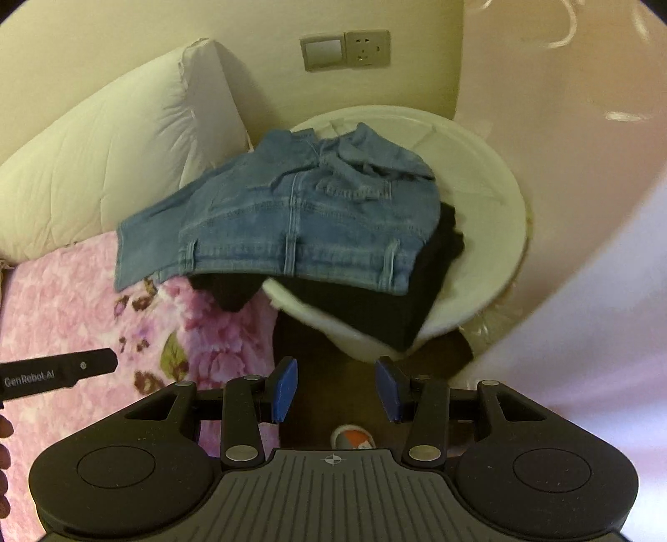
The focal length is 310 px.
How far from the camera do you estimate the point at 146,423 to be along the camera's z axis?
0.060 metres

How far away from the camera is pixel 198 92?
0.502 metres

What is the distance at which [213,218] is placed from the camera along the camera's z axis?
390mm

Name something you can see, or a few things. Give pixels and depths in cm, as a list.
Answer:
- black garment [376,308]: 37.7 cm
- stool [480,174]: 43.7 cm
- jeans [299,216]: 37.3 cm

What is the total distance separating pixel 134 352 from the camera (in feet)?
1.362

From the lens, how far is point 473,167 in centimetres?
44.6

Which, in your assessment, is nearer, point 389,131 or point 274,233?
point 274,233

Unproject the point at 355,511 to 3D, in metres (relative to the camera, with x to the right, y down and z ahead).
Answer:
(0.004, 0.037, 0.042)

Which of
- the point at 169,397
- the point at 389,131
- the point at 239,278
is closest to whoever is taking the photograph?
the point at 169,397

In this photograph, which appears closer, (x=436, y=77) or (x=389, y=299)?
(x=389, y=299)

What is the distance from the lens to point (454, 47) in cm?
49.6

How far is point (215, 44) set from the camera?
45.1 cm

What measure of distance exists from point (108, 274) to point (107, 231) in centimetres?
15.7

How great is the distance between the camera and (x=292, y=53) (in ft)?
1.644

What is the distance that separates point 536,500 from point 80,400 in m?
0.629

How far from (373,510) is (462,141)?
56.2 cm

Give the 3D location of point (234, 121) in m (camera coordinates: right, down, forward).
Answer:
(-0.238, -0.395, 0.638)

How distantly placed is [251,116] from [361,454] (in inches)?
29.57
